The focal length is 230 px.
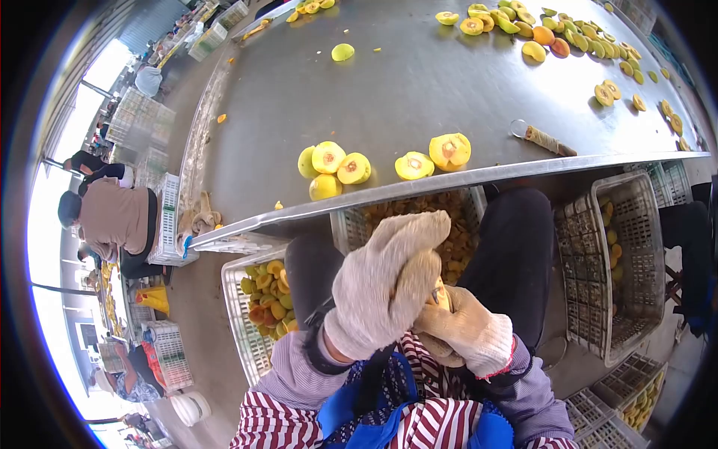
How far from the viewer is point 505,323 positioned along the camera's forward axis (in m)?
0.197

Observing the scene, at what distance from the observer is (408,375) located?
0.258 m

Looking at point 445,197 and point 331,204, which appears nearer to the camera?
point 331,204

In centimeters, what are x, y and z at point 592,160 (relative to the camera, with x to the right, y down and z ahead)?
(38.0, -11.7, 25.7)

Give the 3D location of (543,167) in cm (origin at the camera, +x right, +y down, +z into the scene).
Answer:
(26.0, -9.3, 28.3)

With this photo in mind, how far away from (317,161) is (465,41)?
1.555 ft

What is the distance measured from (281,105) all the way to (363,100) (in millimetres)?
239

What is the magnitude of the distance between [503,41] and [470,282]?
1.921ft

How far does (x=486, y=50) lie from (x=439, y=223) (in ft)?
1.687

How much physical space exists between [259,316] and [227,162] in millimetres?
499

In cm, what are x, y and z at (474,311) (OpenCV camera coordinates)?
(9.3, 8.2, 19.5)

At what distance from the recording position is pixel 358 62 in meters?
0.464

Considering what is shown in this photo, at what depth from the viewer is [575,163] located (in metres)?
0.266

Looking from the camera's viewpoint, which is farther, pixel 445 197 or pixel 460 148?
pixel 445 197

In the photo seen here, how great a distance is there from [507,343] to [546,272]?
0.147m

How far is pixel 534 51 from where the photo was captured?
0.326 metres

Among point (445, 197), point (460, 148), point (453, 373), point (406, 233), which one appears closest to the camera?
point (406, 233)

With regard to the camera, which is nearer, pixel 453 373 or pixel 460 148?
pixel 453 373

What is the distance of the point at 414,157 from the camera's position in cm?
36.1

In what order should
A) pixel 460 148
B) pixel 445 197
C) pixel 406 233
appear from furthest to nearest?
pixel 445 197 > pixel 460 148 > pixel 406 233

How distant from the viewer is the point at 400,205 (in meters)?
0.754

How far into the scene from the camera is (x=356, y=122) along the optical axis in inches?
17.15

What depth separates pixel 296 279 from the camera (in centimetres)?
43.5
